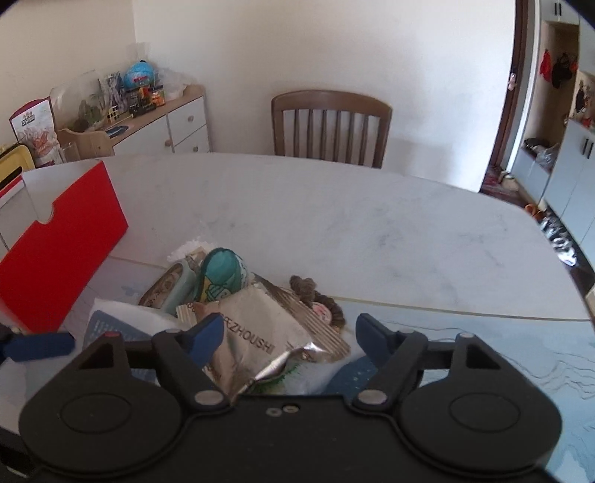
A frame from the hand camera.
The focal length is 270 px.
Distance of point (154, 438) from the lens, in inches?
1.6 inches.
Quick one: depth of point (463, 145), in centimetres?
96.0 centimetres.
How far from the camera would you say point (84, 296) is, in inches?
10.0 inches.
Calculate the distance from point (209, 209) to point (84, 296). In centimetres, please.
20.5 centimetres.
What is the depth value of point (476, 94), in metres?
0.792 metres.
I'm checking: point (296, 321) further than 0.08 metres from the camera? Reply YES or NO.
YES.
